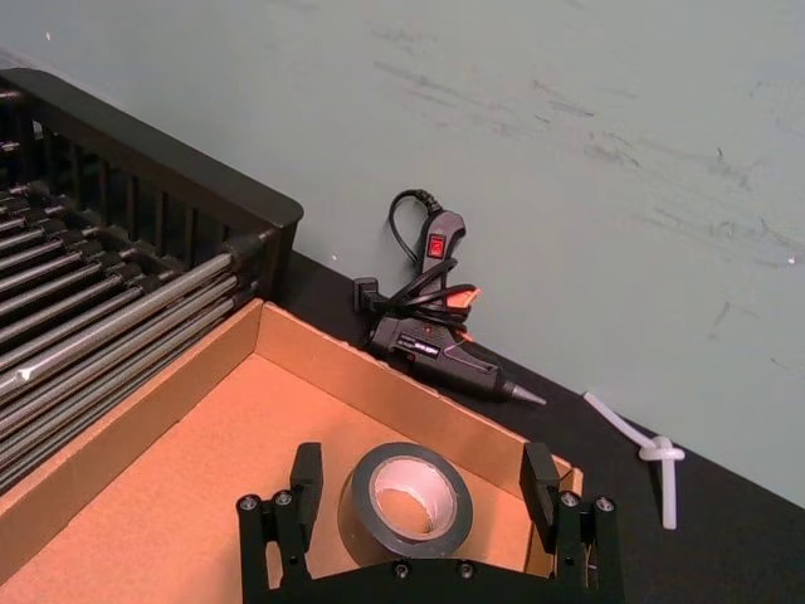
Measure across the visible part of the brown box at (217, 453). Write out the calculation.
Actual span ~ 20.2 cm
Opposite edges: (35, 470), (502, 428)
Span in the image = sqrt((502 - 35)**2 + (470 - 428)**2) = 469 px
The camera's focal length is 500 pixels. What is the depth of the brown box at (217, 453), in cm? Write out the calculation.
Depth = focal length * actual span / span in the image = 500 * 20.2 / 469 = 21.5 cm
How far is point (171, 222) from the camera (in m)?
0.302
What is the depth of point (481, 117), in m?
0.300
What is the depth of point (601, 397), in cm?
36.2
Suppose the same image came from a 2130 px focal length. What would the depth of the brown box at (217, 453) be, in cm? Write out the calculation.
Depth = focal length * actual span / span in the image = 2130 * 20.2 / 469 = 91.7 cm
